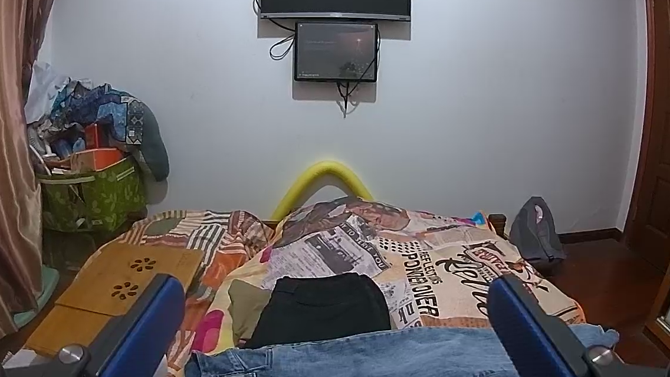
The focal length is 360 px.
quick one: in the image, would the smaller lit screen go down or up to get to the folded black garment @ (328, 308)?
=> Down.
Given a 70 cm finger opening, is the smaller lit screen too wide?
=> No.
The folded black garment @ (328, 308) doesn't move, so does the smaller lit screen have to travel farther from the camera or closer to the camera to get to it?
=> Closer.
